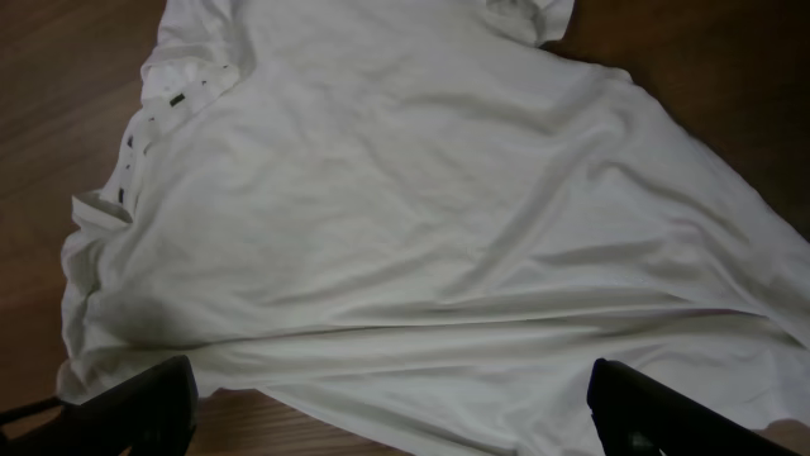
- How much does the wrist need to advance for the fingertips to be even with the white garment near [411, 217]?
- Looks like 235 millimeters.
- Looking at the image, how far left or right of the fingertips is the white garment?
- About 7 millimeters right.
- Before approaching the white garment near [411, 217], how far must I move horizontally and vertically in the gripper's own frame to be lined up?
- Go 7 millimeters right and 60 millimeters down.
